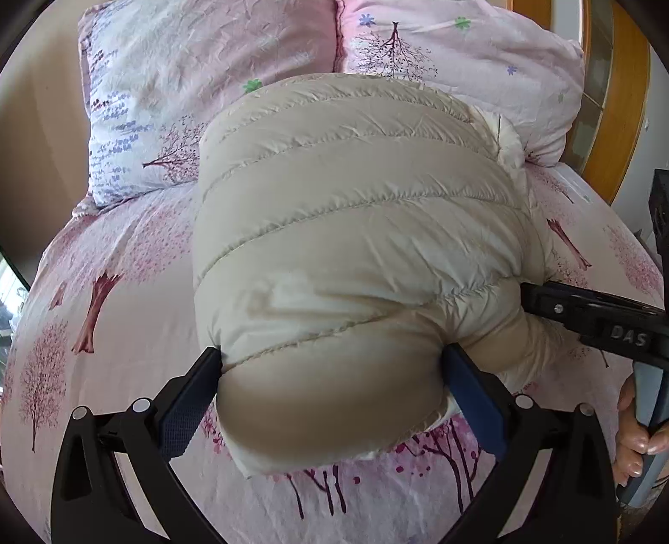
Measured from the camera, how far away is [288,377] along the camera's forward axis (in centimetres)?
8.3

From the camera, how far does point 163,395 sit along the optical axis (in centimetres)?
6.7

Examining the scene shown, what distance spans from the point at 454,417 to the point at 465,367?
81 millimetres

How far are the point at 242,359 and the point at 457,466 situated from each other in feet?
0.456

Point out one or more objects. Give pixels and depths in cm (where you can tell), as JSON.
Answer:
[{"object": "pink bed sheet", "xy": [121, 337], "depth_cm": 16.2}, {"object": "wooden headboard", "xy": [622, 103]}, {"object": "cream quilted puffer jacket", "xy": [356, 235], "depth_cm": 9.4}]

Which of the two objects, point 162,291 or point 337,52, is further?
point 337,52

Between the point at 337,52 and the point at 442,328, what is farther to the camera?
the point at 337,52

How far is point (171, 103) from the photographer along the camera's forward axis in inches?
9.40

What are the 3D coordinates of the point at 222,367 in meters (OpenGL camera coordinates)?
(-0.046, -0.039, -0.095)

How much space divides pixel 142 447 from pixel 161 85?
0.387 metres

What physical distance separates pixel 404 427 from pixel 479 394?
0.118ft

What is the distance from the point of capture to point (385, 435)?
0.087 meters

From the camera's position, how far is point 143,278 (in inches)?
8.13

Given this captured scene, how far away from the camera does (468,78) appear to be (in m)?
0.274

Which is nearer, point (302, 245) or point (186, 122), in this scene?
point (302, 245)

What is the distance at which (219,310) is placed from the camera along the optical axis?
0.096 metres

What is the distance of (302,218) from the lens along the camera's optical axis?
0.097m

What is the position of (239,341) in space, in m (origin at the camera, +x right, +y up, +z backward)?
(-0.035, -0.026, -0.090)
